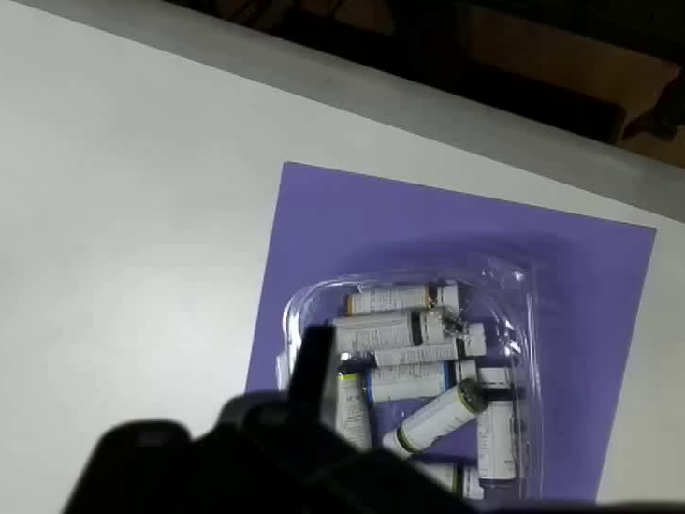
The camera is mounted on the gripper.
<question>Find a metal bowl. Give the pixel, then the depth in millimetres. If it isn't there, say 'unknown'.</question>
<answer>unknown</answer>
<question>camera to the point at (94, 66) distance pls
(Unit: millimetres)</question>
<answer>519 mm</answer>
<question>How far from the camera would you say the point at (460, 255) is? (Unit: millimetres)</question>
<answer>473 mm</answer>
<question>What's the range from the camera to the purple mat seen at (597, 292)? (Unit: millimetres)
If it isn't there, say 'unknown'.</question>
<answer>457 mm</answer>
